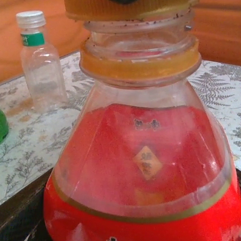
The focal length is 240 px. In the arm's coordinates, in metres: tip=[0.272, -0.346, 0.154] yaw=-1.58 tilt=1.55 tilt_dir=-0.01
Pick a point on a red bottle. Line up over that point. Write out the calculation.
Red bottle: at (145, 196)
Going straight down, the gripper lands at: (143, 179)
Error right in the image ≈ 0.000 m
Error up in the image ≈ -0.027 m
Image right, in the arm's axes = (cos(yaw), sin(yaw)) = (cos(-1.58), sin(-1.58)) = (-0.009, -1.000)
Image up, in the arm's axes = (-sin(yaw), cos(yaw)) = (1.000, -0.009)
Move = error right * image right + error up * image up = 0.000 * (-0.009, -1.000) + (-0.027) * (1.000, -0.009) = (-0.027, 0.000) m
Goal = tip + move = (0.272, -0.346) + (-0.027, 0.000) = (0.245, -0.346) m
Length of the move = sqrt((-0.027)^2 + 0.000^2) = 0.027 m
Lined up before moving (within 0.02 m)? 0.027 >= 0.02, so no
